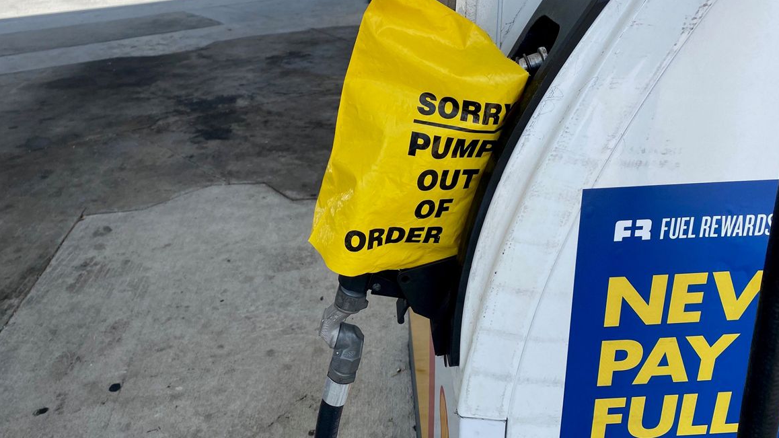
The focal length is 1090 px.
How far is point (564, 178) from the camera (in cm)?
95.4
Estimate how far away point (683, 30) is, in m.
0.91
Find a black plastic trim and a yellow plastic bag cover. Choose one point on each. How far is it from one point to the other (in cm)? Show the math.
Black plastic trim: pixel (571, 24), depth ≈ 95.5 cm
Yellow plastic bag cover: pixel (411, 134), depth ≈ 95.4 cm
Difference across the image ≈ 17.0 cm
Depth difference = 95.5 - 95.4 = 0.1 cm
Distance = √(difference across the image² + depth difference²) = √(17.0² + 0.1²) = 17.0 cm
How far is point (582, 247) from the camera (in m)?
0.99
